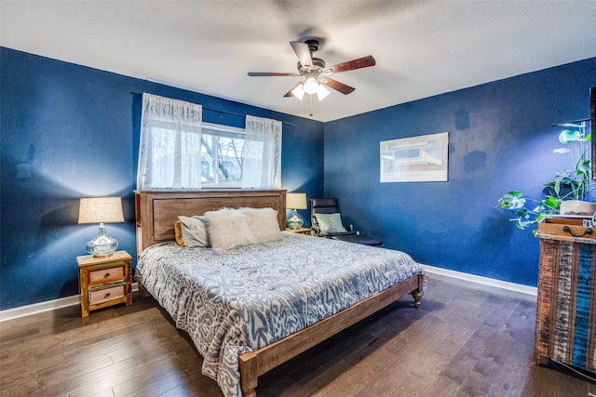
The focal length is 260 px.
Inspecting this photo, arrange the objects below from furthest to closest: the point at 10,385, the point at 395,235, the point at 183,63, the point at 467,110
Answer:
1. the point at 395,235
2. the point at 467,110
3. the point at 183,63
4. the point at 10,385

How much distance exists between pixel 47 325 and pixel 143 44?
279cm

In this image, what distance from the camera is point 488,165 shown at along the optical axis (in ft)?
11.1

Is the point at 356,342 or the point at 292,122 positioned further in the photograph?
the point at 292,122

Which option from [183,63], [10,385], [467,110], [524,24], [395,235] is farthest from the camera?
[395,235]

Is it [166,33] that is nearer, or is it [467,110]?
[166,33]

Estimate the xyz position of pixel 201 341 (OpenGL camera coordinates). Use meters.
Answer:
(-0.63, -0.93, -1.70)

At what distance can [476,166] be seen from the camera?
3504 mm

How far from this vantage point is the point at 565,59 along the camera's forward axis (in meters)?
2.76

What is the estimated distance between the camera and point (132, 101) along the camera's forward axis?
3197 mm

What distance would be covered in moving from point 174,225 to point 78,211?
0.98 m

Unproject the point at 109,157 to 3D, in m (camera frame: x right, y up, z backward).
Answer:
(-2.22, 0.48, -3.06)

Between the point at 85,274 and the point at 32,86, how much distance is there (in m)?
1.97

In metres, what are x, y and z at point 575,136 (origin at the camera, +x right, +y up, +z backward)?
(2.80, 0.63, -2.62)

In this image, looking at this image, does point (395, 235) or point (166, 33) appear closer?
point (166, 33)

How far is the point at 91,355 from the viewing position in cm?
198

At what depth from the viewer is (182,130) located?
3477 mm

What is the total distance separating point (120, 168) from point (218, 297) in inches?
95.2

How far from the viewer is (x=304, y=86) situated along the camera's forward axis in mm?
2537

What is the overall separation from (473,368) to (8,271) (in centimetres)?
417

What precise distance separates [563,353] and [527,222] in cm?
164

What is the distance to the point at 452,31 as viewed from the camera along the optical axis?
226cm

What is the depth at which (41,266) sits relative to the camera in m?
2.70
